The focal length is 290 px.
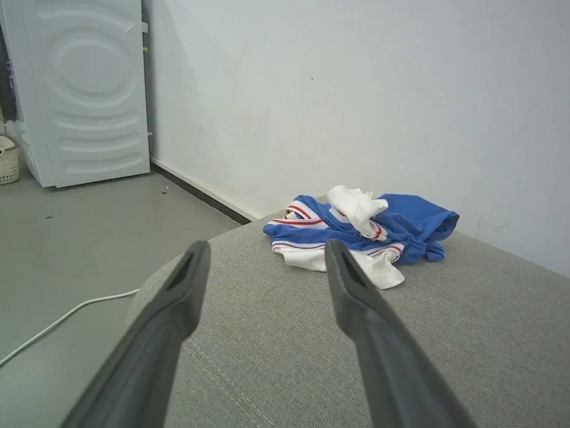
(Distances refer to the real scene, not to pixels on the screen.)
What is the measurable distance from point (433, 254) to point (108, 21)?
1.368 meters

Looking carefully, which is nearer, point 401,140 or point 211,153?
point 401,140

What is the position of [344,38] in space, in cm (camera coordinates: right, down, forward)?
(14.8, -43.6, 71.8)

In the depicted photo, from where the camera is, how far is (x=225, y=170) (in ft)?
3.825

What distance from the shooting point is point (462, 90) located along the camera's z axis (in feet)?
1.958

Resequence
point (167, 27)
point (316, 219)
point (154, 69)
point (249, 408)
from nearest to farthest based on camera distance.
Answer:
1. point (249, 408)
2. point (316, 219)
3. point (167, 27)
4. point (154, 69)

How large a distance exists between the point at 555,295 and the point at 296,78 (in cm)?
74.8

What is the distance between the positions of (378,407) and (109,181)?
5.332 feet

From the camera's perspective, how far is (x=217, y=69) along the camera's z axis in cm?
103.5

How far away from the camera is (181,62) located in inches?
45.38

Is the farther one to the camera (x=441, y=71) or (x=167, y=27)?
(x=167, y=27)

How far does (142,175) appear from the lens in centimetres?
151.3

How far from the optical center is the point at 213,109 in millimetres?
1109

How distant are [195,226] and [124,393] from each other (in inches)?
44.74

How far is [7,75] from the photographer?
961 millimetres

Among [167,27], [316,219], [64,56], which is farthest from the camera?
[167,27]

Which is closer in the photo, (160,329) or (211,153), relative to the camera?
(160,329)

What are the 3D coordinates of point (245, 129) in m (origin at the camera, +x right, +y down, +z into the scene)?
(-0.140, -0.297, 1.028)

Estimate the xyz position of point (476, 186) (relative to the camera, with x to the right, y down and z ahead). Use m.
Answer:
(0.410, -0.058, 0.632)

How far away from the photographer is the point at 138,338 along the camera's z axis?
6.5 centimetres

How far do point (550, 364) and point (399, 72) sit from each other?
0.608 metres

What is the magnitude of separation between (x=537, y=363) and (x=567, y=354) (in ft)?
0.140

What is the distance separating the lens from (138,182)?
1433 mm
